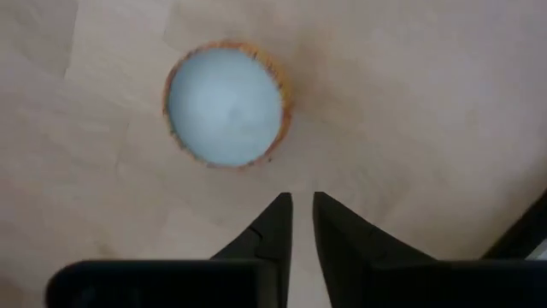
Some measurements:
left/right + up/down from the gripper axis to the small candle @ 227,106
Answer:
1.3 in left / 1.2 in up.
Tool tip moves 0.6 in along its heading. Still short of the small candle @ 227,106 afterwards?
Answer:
Yes.
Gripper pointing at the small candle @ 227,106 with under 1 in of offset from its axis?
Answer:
No.
